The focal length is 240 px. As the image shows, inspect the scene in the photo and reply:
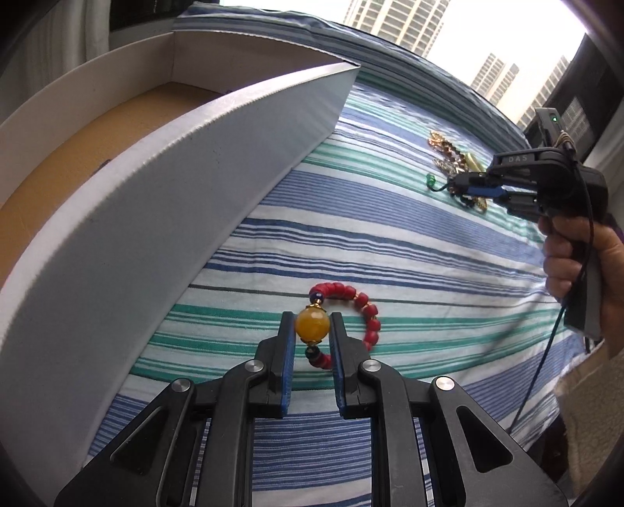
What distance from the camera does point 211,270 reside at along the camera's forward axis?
0.496 ft

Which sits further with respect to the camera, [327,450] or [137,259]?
[327,450]

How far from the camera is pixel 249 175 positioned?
0.143 metres

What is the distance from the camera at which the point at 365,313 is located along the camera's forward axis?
0.163 meters

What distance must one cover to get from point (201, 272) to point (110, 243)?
0.296 feet

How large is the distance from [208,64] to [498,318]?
0.499m

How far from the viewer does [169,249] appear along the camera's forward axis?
0.102 metres

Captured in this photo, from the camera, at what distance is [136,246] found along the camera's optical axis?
7.6 cm

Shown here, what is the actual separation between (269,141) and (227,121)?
0.054 metres

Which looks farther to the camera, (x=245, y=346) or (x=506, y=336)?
(x=506, y=336)

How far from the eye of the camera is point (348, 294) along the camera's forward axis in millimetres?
164

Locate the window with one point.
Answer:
(468, 35)

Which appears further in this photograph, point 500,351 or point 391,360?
point 500,351

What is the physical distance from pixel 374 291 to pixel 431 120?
52.2 centimetres

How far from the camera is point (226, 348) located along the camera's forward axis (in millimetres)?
129

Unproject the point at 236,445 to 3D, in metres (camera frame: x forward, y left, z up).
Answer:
(0.043, 0.017, -0.045)

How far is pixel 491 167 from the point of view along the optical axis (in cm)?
17.8

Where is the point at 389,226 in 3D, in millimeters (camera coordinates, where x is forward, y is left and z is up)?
(217, -75, 30)
